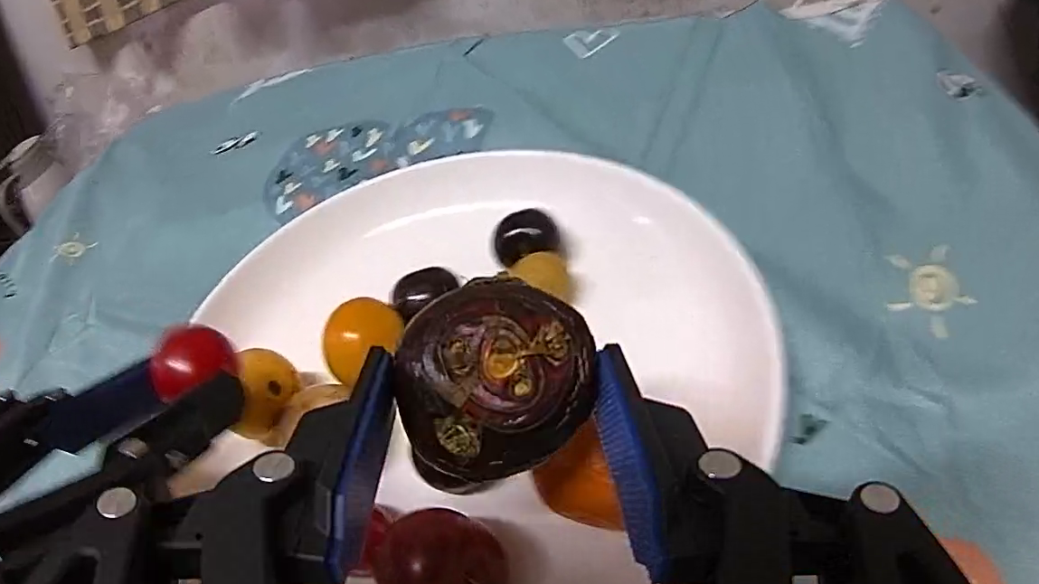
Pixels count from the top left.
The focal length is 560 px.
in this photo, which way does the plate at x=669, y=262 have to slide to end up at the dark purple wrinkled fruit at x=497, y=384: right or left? left
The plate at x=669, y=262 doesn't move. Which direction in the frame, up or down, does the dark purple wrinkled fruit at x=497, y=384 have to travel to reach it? up
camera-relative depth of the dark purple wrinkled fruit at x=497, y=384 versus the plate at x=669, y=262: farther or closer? closer
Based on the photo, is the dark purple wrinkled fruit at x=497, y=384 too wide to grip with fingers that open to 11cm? nope
